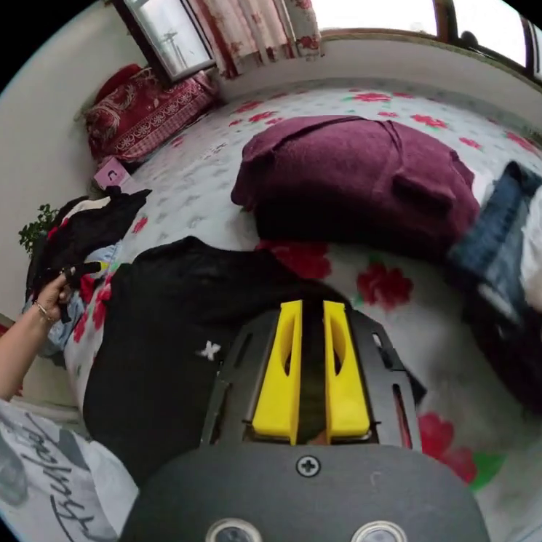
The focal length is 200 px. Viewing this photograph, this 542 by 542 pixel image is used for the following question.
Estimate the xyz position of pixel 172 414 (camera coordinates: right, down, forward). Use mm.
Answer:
(-202, 264, 311)

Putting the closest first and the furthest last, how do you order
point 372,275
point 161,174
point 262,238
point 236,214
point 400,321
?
point 400,321 < point 372,275 < point 262,238 < point 236,214 < point 161,174

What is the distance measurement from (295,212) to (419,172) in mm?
224

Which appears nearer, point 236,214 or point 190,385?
point 190,385

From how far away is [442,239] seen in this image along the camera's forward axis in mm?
233

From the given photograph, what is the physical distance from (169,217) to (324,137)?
23.67 inches

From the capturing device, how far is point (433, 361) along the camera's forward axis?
0.23 m

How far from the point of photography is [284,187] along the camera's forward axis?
0.34 m

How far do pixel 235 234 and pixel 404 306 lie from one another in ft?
1.35

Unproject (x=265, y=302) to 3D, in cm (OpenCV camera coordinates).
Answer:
(-1.1, 5.5, 36.5)

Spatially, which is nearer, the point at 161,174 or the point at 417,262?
the point at 417,262

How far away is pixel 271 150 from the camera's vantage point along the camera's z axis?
13.93 inches

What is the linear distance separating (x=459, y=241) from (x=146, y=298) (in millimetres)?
661

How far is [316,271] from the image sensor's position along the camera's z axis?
38.4 centimetres

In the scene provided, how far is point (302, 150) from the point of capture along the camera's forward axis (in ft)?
1.11

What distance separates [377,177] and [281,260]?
0.783ft

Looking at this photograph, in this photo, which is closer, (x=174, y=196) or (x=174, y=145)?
(x=174, y=196)

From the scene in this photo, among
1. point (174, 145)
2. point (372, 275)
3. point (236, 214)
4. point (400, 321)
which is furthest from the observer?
point (174, 145)

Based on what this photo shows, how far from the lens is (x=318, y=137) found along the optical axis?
357mm

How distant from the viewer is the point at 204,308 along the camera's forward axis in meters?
0.42

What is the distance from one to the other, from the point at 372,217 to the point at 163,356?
0.48m

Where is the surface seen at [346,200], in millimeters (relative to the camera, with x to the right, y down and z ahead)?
(112, -111, 294)

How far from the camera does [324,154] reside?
1.054 ft
